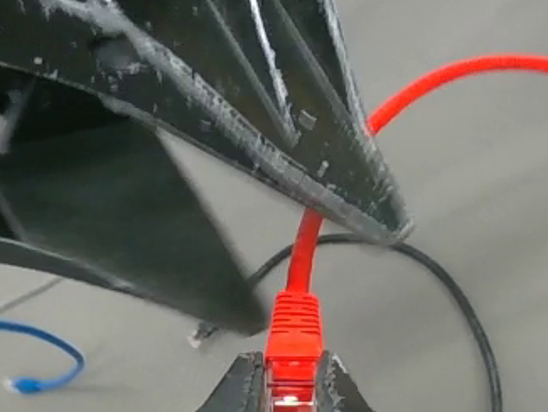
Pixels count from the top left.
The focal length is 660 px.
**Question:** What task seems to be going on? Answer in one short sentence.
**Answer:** A robot or hand-held gripper seems to be handling a network cable by its connector.

**Question:** Estimate depth: the plug located at (294, 370).
**Answer:** 14.6 centimeters

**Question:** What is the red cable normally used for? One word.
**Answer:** Networking

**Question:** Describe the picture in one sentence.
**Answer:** A gripper holds the connector of a red cable above a grey surface where blue and black cables lie, with a large dark, scuffed gripper-like part in the foreground.

